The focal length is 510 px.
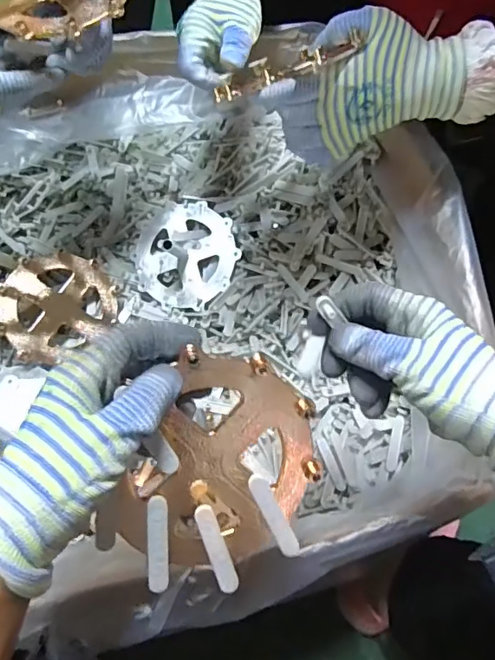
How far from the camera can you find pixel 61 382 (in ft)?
0.842

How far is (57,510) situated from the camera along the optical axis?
23.3 centimetres

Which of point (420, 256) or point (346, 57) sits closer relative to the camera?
point (346, 57)

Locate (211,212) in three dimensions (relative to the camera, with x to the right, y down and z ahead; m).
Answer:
(-0.045, -0.148, 0.626)

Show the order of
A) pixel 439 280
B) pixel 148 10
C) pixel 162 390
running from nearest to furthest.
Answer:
1. pixel 162 390
2. pixel 439 280
3. pixel 148 10

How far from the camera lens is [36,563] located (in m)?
0.236

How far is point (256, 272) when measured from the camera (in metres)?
0.618

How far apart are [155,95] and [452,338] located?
0.524m

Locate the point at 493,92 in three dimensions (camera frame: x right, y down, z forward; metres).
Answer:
(0.201, -0.194, 0.401)

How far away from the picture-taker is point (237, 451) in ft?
1.030

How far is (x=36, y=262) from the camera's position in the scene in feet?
1.948

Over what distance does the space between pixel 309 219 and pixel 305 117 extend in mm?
176

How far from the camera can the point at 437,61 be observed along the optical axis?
39.3 cm

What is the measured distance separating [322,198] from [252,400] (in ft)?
1.145

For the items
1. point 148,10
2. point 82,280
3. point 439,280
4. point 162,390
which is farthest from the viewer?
point 148,10

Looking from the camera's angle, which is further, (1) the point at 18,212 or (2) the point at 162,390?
(1) the point at 18,212

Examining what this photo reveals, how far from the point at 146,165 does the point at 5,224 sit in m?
0.209

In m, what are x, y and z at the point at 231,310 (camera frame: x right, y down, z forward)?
(-0.019, -0.025, 0.614)

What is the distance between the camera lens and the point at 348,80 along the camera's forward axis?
387 mm

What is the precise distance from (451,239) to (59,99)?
52.8 centimetres

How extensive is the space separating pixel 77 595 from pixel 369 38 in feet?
1.497

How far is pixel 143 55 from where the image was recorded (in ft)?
2.084
